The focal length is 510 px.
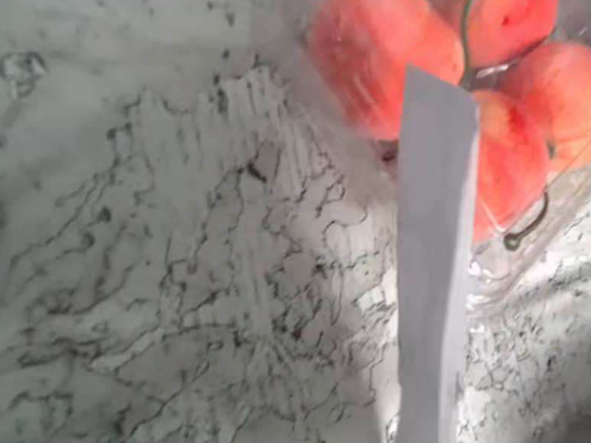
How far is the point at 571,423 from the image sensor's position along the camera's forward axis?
6.64 inches

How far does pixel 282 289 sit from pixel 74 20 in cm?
7.9

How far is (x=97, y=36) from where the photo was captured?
5.42 inches

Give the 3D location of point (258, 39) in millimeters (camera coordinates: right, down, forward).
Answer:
(-9, -47, 148)

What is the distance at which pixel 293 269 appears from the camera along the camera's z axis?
0.486 ft

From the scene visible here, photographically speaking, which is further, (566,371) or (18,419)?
(566,371)

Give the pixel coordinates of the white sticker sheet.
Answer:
[435, 250]

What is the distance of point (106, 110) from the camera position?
13.8 cm

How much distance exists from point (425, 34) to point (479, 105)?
0.023 meters

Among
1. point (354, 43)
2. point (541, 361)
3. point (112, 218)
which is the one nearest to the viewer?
point (354, 43)

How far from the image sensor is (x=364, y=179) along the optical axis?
15.5cm

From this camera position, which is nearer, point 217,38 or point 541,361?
point 217,38

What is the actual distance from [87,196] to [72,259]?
14mm

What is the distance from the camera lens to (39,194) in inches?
5.26

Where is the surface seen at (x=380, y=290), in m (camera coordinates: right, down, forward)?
(0.027, 0.020, 0.154)

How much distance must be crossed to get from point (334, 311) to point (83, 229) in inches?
2.56

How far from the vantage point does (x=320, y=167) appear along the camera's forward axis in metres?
0.151

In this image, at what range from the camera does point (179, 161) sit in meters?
0.141
